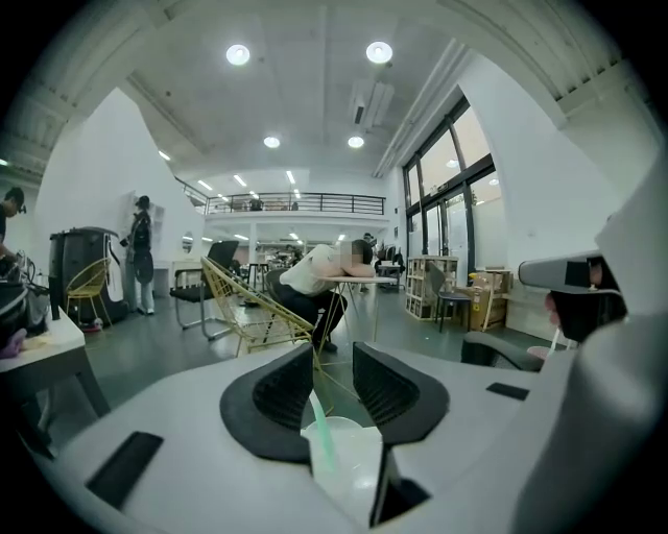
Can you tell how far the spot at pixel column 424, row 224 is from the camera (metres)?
3.979 metres
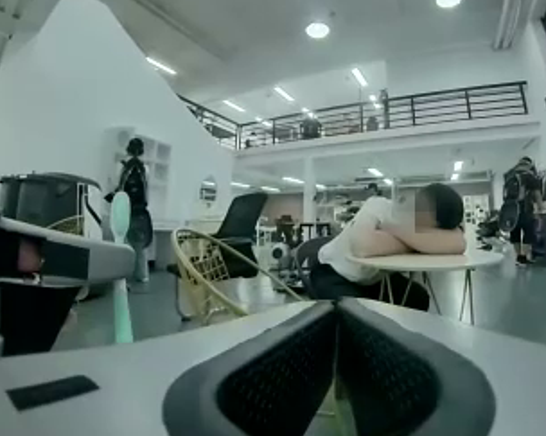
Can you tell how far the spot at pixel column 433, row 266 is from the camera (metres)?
0.606 metres
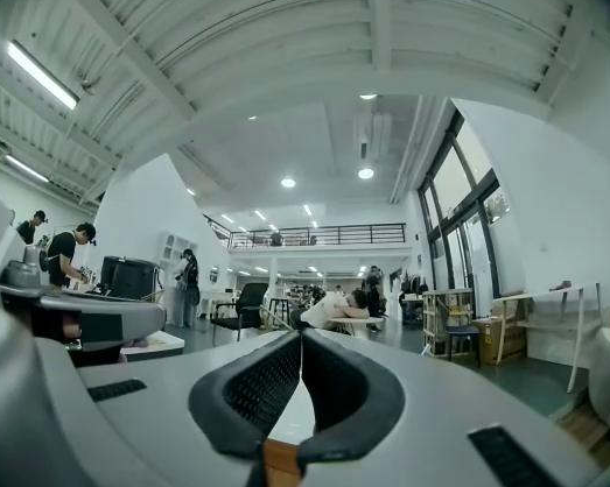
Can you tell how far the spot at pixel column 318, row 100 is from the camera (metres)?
1.205 metres
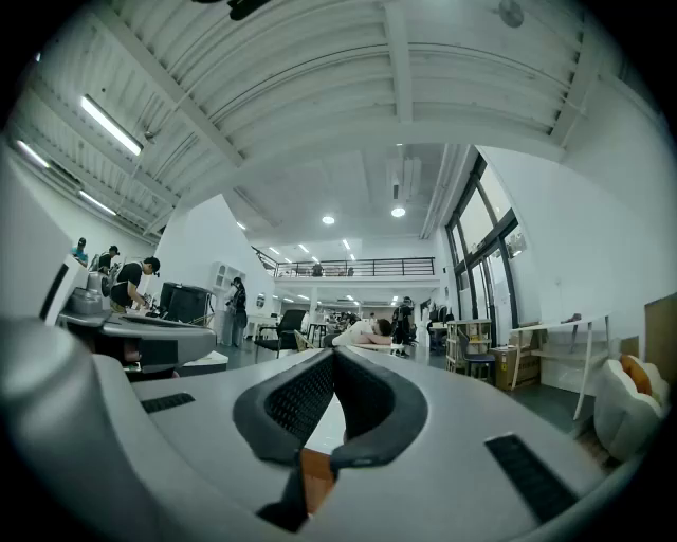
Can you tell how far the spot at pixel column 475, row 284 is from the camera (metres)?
3.503 metres
